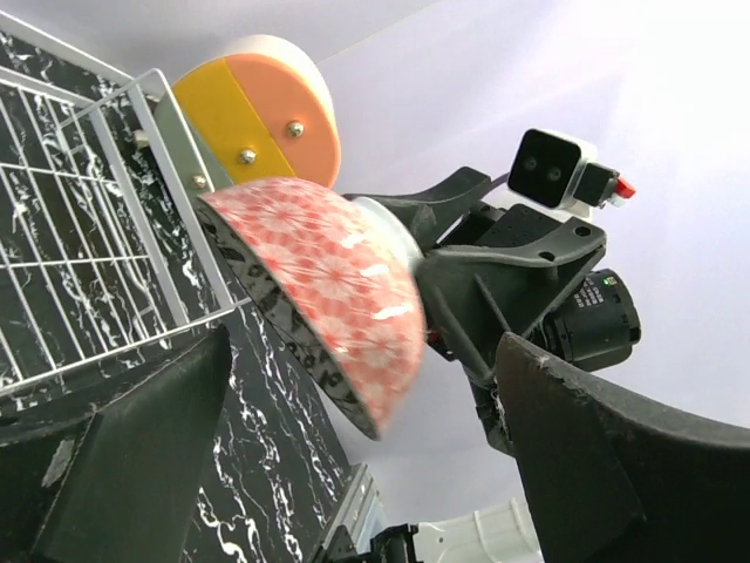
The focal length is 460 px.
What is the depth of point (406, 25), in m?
0.813
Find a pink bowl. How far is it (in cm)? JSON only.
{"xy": [321, 275], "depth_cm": 13.8}
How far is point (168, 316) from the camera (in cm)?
54.2
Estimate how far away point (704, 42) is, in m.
0.712
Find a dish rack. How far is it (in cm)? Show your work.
Position in the image: (82, 114)
Endpoints: (124, 81), (124, 351)
Apparent size = 351 - 81 = 270 px
Real size: about 27.6 cm
Distance from the camera = focal length * real size / apparent size = 460 * 27.6 / 270 = 47.0 cm
